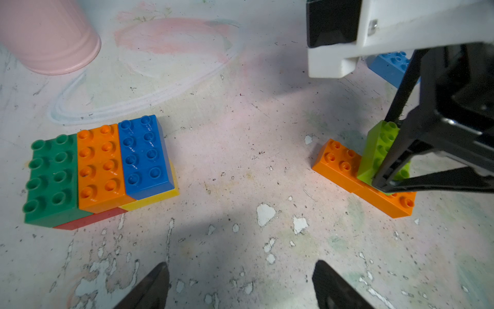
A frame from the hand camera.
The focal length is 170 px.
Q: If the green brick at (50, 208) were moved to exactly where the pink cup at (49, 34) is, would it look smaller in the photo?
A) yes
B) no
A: A)
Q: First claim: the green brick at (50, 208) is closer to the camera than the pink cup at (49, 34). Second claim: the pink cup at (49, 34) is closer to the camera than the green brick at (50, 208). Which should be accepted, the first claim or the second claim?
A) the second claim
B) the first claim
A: B)
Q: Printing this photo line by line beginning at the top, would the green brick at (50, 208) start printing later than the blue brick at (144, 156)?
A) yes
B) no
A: A)
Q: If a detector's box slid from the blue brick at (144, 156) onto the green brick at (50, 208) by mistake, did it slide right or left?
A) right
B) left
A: B)
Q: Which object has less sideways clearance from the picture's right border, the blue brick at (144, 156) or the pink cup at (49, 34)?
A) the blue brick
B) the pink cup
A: A)
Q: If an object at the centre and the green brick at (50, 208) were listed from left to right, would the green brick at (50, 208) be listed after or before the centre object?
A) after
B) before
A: B)
